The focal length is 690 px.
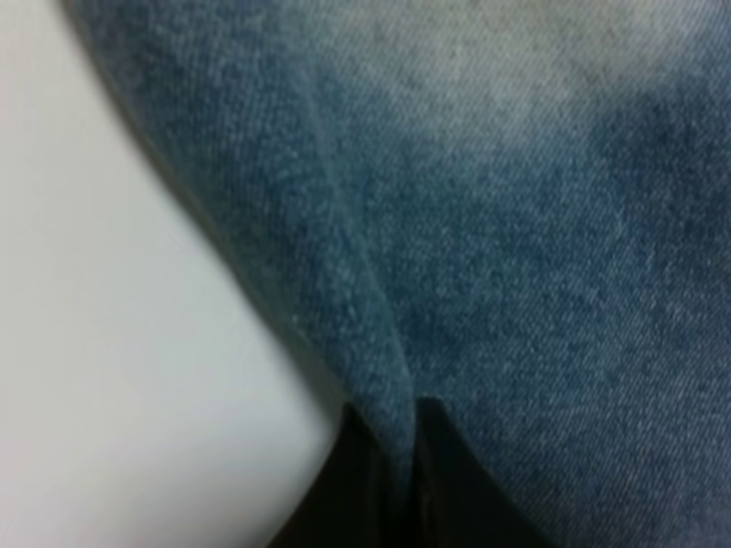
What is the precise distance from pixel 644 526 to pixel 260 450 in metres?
0.07

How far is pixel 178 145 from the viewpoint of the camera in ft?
0.36

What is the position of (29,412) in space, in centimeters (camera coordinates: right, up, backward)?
(-5.6, -2.3, -11.6)

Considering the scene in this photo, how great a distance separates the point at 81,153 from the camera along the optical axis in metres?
0.11

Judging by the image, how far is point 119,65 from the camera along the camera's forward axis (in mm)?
107

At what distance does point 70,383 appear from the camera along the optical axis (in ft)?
0.38

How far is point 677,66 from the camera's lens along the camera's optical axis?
0.12 metres

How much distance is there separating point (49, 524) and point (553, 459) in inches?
3.40

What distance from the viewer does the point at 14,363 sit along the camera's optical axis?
0.374 feet

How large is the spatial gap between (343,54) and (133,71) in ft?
0.11

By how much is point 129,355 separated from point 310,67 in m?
0.06

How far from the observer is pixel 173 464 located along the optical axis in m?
0.12

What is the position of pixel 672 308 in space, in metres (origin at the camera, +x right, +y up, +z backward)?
(0.053, -0.006, -0.121)

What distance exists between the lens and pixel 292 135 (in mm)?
109

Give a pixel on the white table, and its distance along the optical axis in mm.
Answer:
[127, 378], 117 mm
